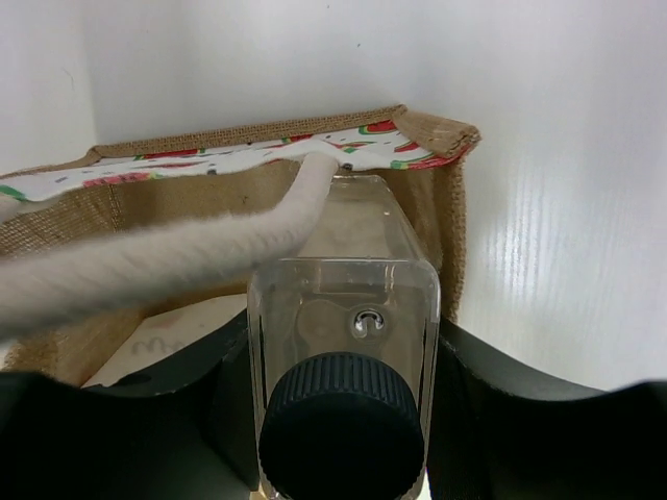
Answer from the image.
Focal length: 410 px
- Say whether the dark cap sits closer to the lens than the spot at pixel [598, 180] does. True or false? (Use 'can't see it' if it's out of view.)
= true
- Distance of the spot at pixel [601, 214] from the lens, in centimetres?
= 28.5
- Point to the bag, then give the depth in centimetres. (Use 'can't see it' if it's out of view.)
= [448, 208], 14.1 centimeters
